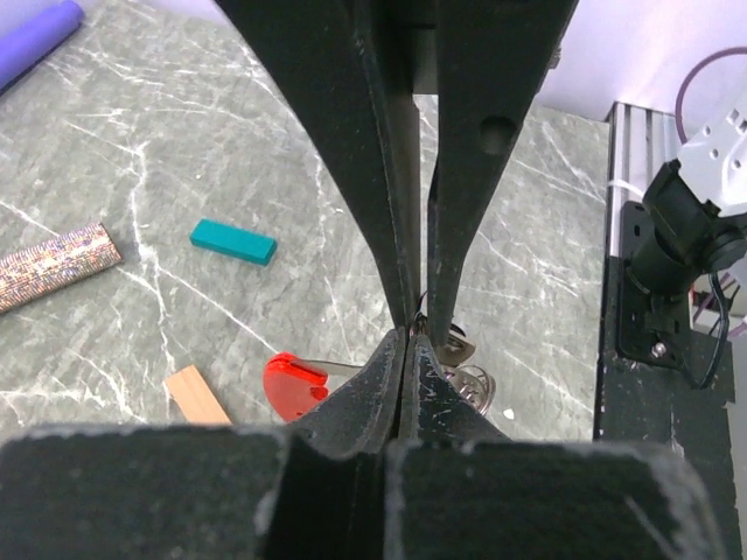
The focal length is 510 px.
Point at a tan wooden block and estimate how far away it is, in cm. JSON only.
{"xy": [196, 396], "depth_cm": 38.7}
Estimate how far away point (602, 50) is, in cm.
63.2
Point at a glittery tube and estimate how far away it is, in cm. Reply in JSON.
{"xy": [23, 280], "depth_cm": 40.5}
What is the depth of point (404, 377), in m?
0.106
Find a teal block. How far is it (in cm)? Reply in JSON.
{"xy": [234, 240], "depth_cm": 47.2}
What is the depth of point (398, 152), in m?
0.112
